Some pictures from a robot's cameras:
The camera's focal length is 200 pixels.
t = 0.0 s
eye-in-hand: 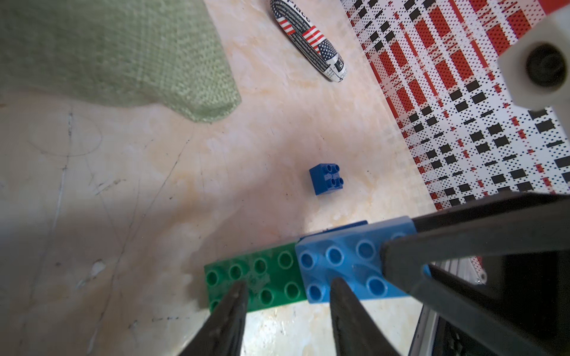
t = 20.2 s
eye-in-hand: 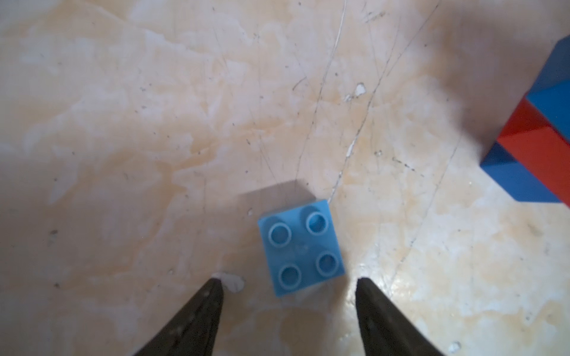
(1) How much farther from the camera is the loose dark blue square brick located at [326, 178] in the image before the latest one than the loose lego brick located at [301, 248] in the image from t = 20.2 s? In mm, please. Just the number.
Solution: 150
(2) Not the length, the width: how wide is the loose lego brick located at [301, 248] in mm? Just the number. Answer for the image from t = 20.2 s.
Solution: 31
